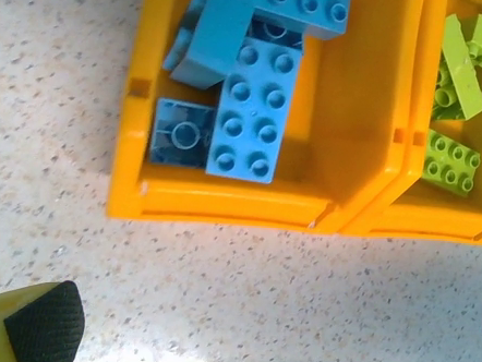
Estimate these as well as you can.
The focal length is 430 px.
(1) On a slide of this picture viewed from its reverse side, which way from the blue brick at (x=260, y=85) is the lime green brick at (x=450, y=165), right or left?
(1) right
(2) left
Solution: 2
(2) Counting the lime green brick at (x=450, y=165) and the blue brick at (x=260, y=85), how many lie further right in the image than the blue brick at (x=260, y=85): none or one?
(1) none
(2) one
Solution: 2
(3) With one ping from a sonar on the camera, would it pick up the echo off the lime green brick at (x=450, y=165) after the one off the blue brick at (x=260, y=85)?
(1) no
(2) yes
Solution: 2
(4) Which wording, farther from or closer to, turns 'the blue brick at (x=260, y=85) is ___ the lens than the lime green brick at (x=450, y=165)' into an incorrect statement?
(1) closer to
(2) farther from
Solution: 2
